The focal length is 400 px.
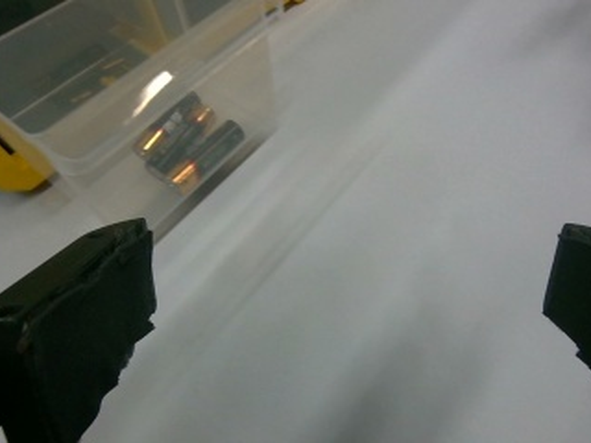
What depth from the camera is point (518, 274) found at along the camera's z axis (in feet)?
0.642

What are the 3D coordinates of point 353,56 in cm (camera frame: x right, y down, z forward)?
(4.4, -12.5, 30.1)

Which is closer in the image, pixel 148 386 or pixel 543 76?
pixel 148 386

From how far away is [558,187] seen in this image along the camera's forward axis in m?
0.221

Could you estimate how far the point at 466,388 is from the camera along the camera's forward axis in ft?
0.558

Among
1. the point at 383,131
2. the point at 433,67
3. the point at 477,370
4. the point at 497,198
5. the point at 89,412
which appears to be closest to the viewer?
the point at 89,412

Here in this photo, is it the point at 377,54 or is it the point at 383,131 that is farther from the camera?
the point at 377,54

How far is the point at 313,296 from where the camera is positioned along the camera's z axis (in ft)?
0.654

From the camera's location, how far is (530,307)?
0.186m

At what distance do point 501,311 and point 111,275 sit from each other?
0.177 meters

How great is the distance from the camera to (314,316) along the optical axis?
0.194 metres

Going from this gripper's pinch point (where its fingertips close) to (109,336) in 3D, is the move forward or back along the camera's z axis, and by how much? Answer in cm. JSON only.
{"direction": "back", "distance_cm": 4.1}

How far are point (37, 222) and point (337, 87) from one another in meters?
0.208

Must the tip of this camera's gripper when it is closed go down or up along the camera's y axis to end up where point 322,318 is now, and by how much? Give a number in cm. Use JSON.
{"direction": "down", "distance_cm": 3.9}

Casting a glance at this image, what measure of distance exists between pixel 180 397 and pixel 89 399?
124 mm

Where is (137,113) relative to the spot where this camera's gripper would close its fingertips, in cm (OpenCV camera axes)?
(-7.3, -4.8, 3.9)

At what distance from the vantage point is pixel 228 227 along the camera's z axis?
226mm

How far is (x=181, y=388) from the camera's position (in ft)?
0.594

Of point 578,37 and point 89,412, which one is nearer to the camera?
point 89,412

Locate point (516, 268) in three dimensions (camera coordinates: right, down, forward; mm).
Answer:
(112, 24, 197)

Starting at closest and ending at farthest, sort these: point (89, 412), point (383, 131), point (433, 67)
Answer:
1. point (89, 412)
2. point (383, 131)
3. point (433, 67)

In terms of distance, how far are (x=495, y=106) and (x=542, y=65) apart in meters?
0.059

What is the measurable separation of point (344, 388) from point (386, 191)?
0.364 feet

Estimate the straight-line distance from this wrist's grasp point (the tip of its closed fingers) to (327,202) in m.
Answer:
0.118

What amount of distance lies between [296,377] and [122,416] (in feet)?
0.254

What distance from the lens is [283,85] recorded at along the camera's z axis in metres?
0.288

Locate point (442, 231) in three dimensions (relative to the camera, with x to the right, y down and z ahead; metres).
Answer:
(0.079, 0.005, 0.213)
